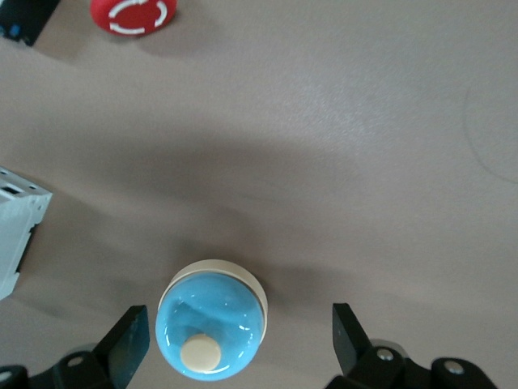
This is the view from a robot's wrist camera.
If the white circuit breaker and the red push button at (128, 18) were packed in a box in reverse order from how the photo shows them, which side would the red push button at (128, 18) be on, left or right? Answer: Left
Cropping steadily from the right border, which object starts losing pixels first: the red push button at (128, 18) or the white circuit breaker? Answer: The red push button
Ranked by vertical place in the image, with rank 1 nearest the top edge, which of the red push button at (128, 18) or the white circuit breaker has the lower-numbered rank? Answer: The red push button
